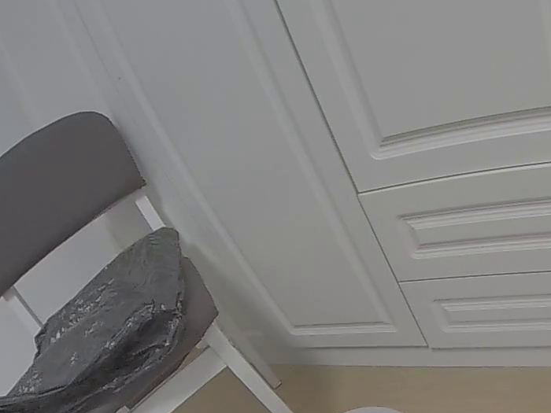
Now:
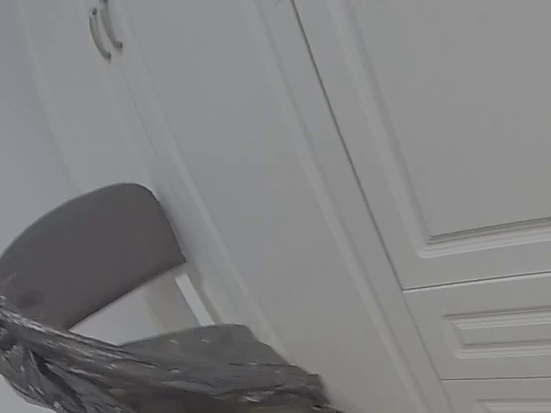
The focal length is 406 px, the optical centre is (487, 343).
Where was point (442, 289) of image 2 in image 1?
[395, 189]
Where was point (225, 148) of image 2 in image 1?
[179, 63]
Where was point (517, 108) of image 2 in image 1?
[462, 8]
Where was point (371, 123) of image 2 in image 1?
[321, 28]
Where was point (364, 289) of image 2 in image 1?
[320, 194]
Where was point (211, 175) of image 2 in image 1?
[166, 92]
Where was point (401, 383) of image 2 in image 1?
[361, 287]
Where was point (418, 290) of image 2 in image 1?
[372, 191]
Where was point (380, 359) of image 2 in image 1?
[339, 264]
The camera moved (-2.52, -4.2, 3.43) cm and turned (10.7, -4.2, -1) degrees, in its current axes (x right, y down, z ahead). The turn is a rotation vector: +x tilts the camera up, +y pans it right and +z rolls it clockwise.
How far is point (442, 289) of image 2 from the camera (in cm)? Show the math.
Match in image 1: (395, 189)
Lens distortion: too large to triangulate
Depth by eye ≈ 59.9 cm
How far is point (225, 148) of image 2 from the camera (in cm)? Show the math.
Match in image 1: (179, 63)
Lens distortion: too large to triangulate
Depth by eye ≈ 53.2 cm
